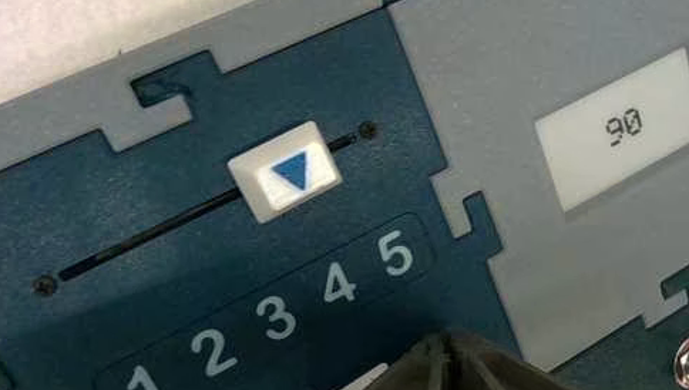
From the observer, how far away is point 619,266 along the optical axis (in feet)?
0.52

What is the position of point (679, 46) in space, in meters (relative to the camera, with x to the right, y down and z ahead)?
(0.087, -0.039, 0.156)

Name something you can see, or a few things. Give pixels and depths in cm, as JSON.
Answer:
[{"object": "display", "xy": [622, 125], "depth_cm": 15.4}, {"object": "twin top slider", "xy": [288, 171], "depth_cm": 11.7}]

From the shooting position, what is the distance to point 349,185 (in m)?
0.14

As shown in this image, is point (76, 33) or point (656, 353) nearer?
point (76, 33)

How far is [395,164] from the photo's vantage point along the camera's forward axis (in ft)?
0.46

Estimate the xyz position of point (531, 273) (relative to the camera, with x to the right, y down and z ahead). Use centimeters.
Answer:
(4.7, 2.0, 15.1)

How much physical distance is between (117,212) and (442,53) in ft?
0.25

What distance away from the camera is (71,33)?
130 millimetres

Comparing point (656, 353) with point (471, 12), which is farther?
point (656, 353)

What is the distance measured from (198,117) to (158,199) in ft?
0.06

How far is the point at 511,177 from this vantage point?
14.7 centimetres

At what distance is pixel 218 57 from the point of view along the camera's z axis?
0.13m

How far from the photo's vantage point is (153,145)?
126mm

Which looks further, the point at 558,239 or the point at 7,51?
the point at 558,239

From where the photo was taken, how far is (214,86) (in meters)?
0.13

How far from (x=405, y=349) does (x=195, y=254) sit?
0.05m

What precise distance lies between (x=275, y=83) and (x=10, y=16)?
5.1 cm
